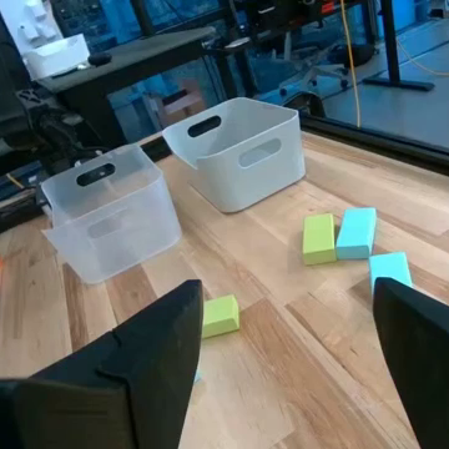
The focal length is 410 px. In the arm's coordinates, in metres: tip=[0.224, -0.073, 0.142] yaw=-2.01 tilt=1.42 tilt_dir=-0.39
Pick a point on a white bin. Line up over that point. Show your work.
White bin: at (248, 173)
Going straight down, the gripper lands: below the image
Gap right in the image ≈ -0.051 m
Gap up in the image ≈ 0.360 m
Image right, in the arm's axes = (cos(yaw), sin(yaw)) = (cos(-2.01), sin(-2.01)) = (-0.425, -0.905)
Image up, in the arm's axes = (-sin(yaw), cos(yaw)) = (0.905, -0.425)
Move = gap right × image right + gap up × image up = -0.051 × (-0.425, -0.905) + 0.360 × (0.905, -0.425) = (0.347, -0.107) m
New position = tip + move = (0.224, -0.073) + (0.347, -0.107) = (0.571, -0.180) m
Distance to move = √(0.347² + (-0.107)²) = 0.363 m
Already lined up (within 0.02 m)? 0.363 ≥ 0.02, so no
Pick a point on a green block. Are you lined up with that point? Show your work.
Green block: at (319, 223)
Going straight down, the gripper lands: below the image
Gap right in the image ≈ 0.014 m
Gap up in the image ≈ 0.264 m
Image right, in the arm's axes = (cos(yaw), sin(yaw)) = (cos(-2.01), sin(-2.01)) = (-0.425, -0.905)
Image up, in the arm's axes = (-sin(yaw), cos(yaw)) = (0.905, -0.425)
Move = gap right × image right + gap up × image up = 0.014 × (-0.425, -0.905) + 0.264 × (0.905, -0.425) = (0.233, -0.125) m
New position = tip + move = (0.224, -0.073) + (0.233, -0.125) = (0.457, -0.198) m
Distance to move = √(0.233² + (-0.125)²) = 0.264 m
Lined up (within 0.02 m)? 0.264 ≥ 0.02, so no
